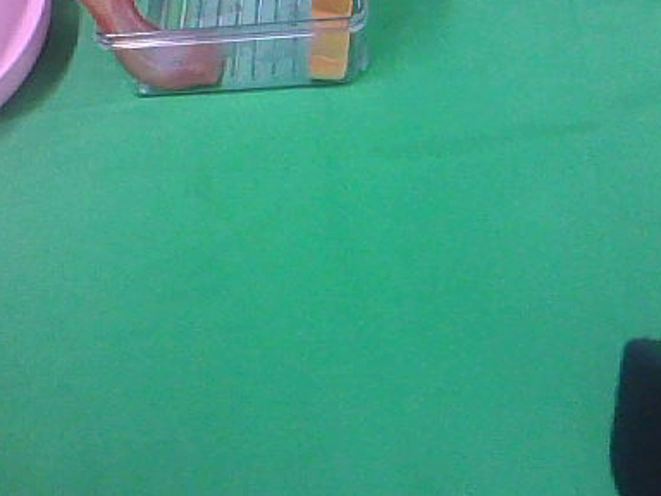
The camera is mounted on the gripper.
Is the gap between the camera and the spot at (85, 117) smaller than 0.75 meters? yes
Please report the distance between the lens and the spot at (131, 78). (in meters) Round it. 0.44 meters
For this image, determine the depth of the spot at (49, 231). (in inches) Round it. 16 inches
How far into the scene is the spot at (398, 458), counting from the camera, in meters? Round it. 0.33 meters
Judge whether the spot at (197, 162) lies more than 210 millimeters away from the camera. yes
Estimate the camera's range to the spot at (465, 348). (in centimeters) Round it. 35 centimeters
